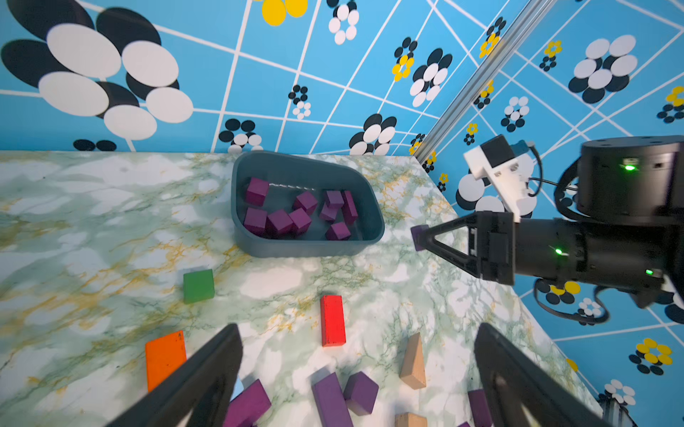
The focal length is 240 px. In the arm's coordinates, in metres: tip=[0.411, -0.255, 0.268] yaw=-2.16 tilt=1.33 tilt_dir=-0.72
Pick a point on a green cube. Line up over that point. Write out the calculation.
Green cube: pixel (198, 285)
Spot straight below the gripper: (246, 419)
Gap right in the picture: about -0.091 m
Gap up in the picture: about 0.109 m
Picture right, in the arm's axes = (cos(yaw), sin(yaw)) = (cos(-2.16), sin(-2.16)) = (-0.556, -0.831)
Picture up, in the arm's axes = (-sin(yaw), cos(yaw)) = (0.831, -0.556)
Move = gap right * picture right + gap up * picture up = -0.091 * (-0.556, -0.831) + 0.109 * (0.831, -0.556) = (0.141, 0.015) m
Target = tip + move = (0.411, -0.255) + (0.141, 0.015) = (0.552, -0.240) m
Length of the move = sqrt(0.141^2 + 0.015^2) = 0.142 m
Lined up before the move (within 0.02 m)? 0.142 >= 0.02, so no
